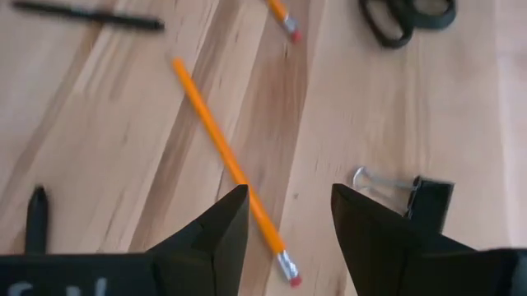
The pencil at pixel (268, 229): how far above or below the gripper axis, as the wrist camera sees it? Down 4.6 cm
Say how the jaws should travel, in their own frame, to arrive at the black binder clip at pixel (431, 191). Right 8.6 cm; down 2.4 cm; forward 4.3 cm
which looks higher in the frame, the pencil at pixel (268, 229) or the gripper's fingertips The gripper's fingertips
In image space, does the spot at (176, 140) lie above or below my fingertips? Above
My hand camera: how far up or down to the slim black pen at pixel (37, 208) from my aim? Down 3.7 cm
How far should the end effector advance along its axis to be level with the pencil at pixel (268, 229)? Approx. 3.6 cm
